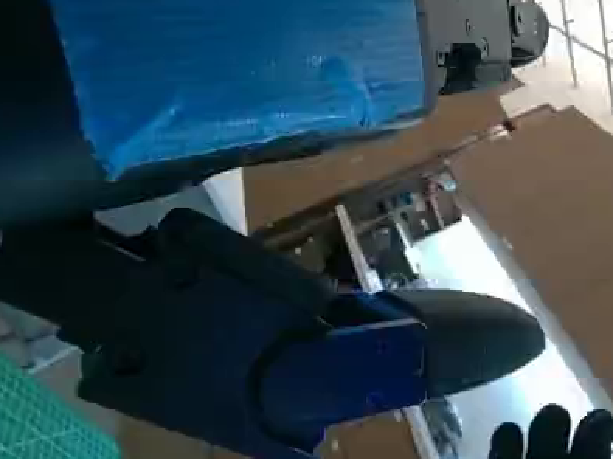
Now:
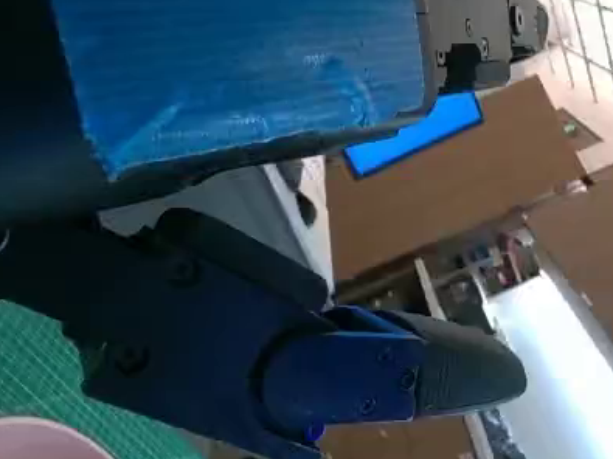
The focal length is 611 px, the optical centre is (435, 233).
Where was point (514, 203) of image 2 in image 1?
[437, 149]
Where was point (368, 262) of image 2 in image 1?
[288, 210]
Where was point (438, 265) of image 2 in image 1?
[360, 211]
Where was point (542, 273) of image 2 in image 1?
[464, 218]
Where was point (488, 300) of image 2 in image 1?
[410, 245]
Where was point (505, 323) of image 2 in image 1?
[427, 268]
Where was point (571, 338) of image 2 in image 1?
[493, 282]
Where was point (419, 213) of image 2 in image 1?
[340, 157]
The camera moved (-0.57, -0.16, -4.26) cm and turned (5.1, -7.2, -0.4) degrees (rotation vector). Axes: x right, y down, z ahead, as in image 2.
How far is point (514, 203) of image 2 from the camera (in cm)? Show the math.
Same point in image 1: (437, 149)
Lens distortion: small
Without the rotation = (437, 149) rotated by (-5.1, 7.2, 0.4) degrees = (514, 204)
Parallax in y = 204 - 203 = 1 px, too small to triangulate
Depth ≈ 445.1 cm
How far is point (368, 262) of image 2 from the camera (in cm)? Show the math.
Same point in image 1: (288, 210)
Lens distortion: small
Without the rotation = (288, 210) rotated by (-5.1, 7.2, 0.4) degrees = (367, 264)
Parallax in y = 264 - 262 = 2 px, too small to triangulate
Depth ≈ 439.7 cm
